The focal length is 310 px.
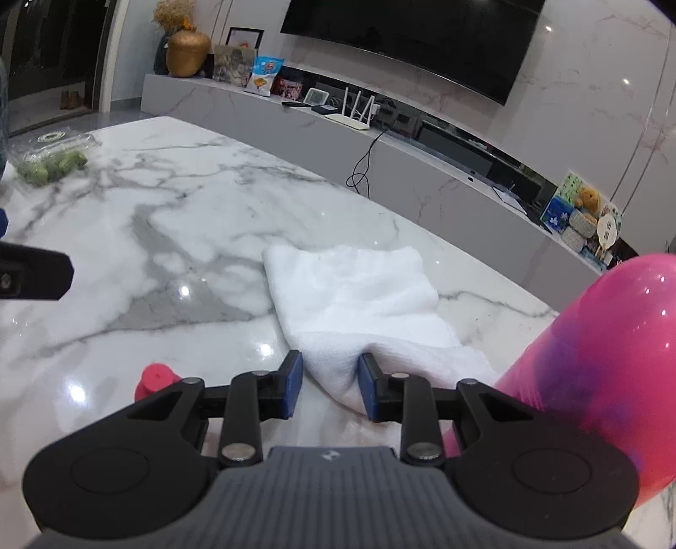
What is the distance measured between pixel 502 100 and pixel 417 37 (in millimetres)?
478

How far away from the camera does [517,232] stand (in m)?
1.154

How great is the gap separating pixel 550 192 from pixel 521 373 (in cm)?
158.6

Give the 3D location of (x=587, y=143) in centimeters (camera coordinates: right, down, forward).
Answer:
(119.3, -66.3, 100.4)

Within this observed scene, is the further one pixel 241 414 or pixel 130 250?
pixel 130 250

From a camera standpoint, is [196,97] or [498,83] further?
[196,97]

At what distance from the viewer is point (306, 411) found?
15.2 cm

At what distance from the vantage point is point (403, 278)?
0.235 meters

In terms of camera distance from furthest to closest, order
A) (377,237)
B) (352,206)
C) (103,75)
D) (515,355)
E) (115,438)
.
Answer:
(103,75)
(352,206)
(377,237)
(515,355)
(115,438)

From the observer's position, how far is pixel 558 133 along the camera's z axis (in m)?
1.062

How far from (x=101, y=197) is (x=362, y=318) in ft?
0.862

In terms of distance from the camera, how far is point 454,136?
1340 mm

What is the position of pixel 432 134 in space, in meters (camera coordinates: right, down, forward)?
(0.494, -0.744, 1.379)

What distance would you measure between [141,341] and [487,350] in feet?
0.815

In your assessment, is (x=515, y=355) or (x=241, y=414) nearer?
(x=241, y=414)

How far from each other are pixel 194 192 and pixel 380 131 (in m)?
1.316

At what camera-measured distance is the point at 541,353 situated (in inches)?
3.58

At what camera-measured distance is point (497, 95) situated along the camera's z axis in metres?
1.058

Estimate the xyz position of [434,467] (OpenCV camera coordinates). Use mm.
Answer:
(20, 35, 51)

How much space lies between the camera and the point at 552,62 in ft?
2.943

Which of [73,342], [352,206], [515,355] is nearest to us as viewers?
[73,342]

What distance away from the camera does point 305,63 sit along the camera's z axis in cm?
143.1

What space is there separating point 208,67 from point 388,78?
1241 millimetres
